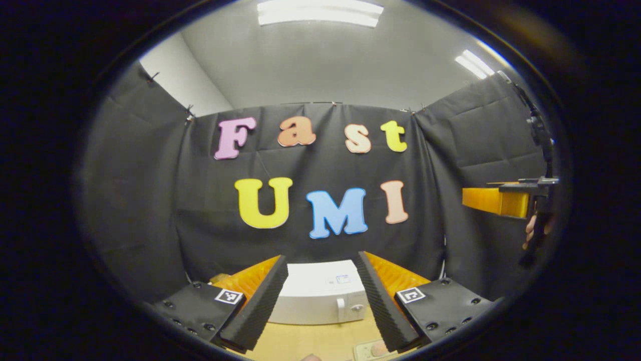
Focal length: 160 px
Prompt: How far off is the point at (x=415, y=103) from whoever took this picture? Roughly is fine.
Response: 226 centimetres

Prompt: Estimate how far the point at (x=295, y=100) lies from the point at (x=415, y=103) in the physical scene. Roughly is fine.
Response: 231 centimetres

Prompt: quick q: the point at (x=225, y=181) under 70 centimetres from the cam?
Response: no

Prompt: Say whether the point at (x=295, y=100) is located less than 600 centimetres from the camera that shot this.
Response: yes

Prompt: how far is the point at (x=272, y=198) from the point at (x=225, y=181) in real life
Roughly is fine.
Response: 35 centimetres

